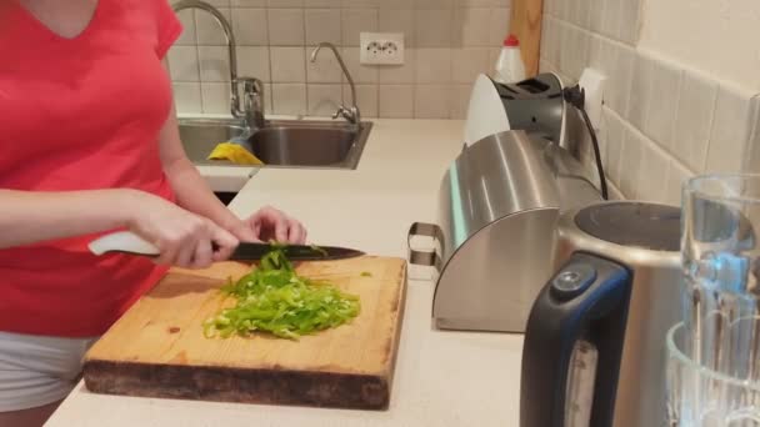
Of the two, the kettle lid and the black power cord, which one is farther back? The black power cord.
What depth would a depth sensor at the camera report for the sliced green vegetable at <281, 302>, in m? About 1.51 m.
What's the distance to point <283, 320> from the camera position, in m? About 1.48 m.
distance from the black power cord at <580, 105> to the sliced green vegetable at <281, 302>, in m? About 0.66 m.
